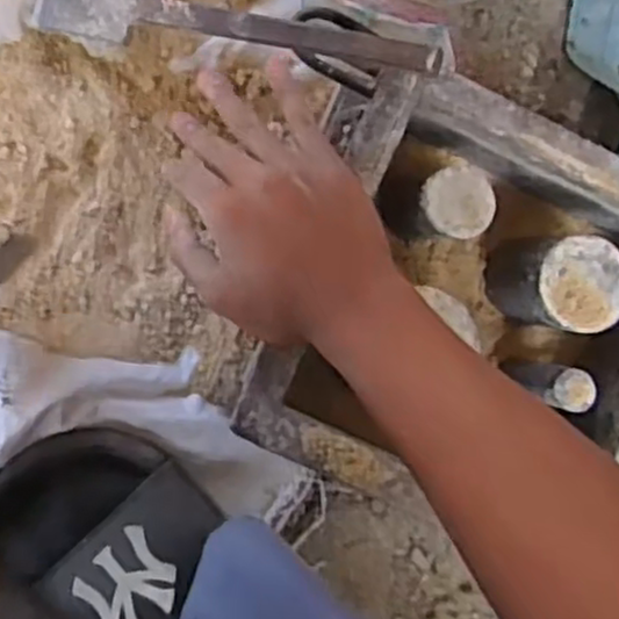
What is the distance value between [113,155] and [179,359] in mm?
152

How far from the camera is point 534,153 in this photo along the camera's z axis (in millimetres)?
506

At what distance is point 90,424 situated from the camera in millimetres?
549

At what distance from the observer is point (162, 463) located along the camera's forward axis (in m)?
0.564

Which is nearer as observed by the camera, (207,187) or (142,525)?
(207,187)

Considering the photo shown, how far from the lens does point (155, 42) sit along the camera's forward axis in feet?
1.809

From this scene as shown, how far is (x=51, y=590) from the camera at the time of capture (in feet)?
1.671

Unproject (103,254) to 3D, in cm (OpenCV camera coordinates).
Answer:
(-14.5, -3.8, 55.8)

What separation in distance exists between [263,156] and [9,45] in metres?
0.221

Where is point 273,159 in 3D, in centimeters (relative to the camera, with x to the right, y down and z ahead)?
(-2.0, -8.5, 45.0)

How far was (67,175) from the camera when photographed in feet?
1.809

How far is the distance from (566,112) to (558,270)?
0.187 m

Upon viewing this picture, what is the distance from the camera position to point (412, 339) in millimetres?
402

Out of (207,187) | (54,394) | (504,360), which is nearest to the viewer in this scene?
(207,187)

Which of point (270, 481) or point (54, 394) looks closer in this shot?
point (54, 394)

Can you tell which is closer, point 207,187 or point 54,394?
point 207,187

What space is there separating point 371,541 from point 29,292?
1.004ft

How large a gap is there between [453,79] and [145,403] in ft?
0.967

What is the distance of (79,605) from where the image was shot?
19.91 inches

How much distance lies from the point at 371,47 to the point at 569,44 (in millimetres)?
247

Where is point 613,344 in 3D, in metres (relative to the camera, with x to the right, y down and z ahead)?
(0.194, 0.019, 0.561)

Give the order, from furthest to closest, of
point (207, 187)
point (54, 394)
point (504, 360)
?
1. point (504, 360)
2. point (54, 394)
3. point (207, 187)

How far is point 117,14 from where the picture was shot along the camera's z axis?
19.99 inches
